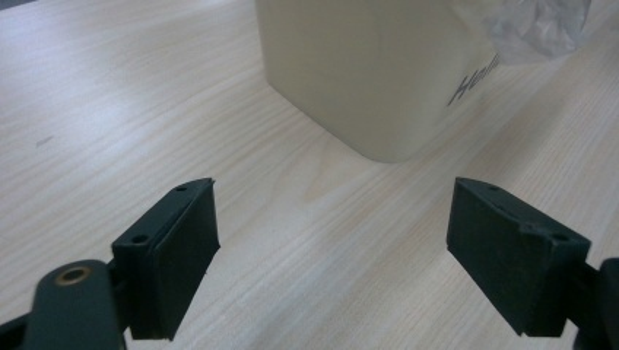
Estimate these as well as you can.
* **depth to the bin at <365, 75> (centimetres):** 16.6
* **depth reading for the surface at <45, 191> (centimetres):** 18.6
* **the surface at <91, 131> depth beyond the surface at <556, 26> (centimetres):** 6.7
